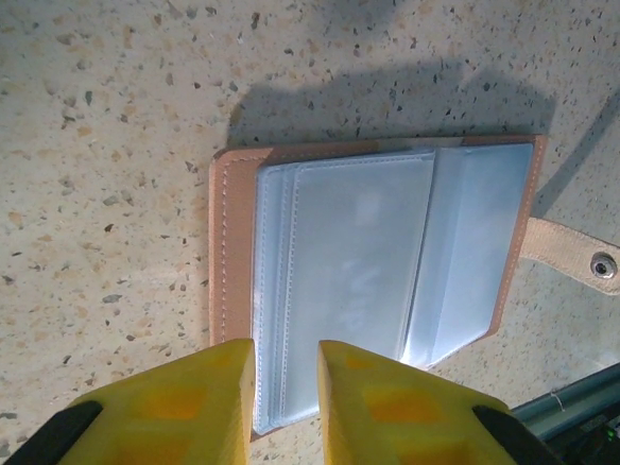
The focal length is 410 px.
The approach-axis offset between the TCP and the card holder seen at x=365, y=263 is 0.049m.
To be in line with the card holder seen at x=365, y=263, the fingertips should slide 0.027m right.
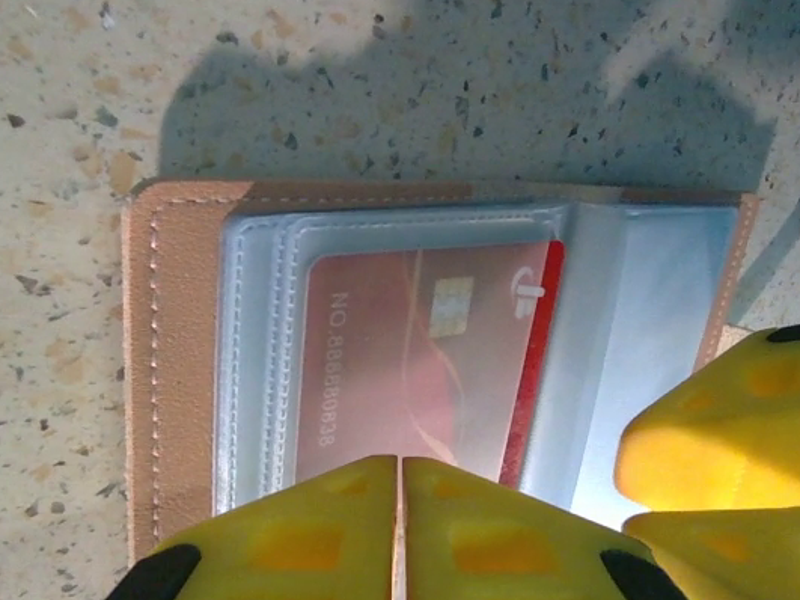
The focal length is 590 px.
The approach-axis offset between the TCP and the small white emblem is 0.035m.
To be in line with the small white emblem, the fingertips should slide 0.025m right.
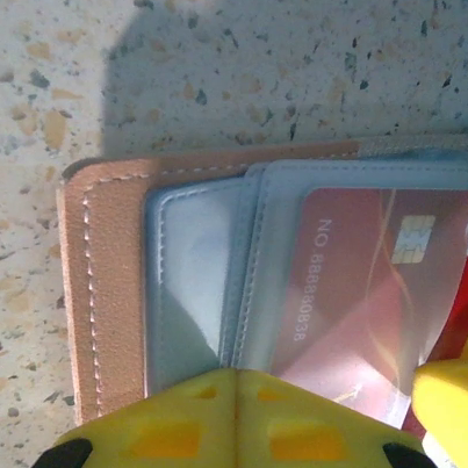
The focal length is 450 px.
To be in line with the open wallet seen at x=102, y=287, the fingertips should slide 0.022m left.
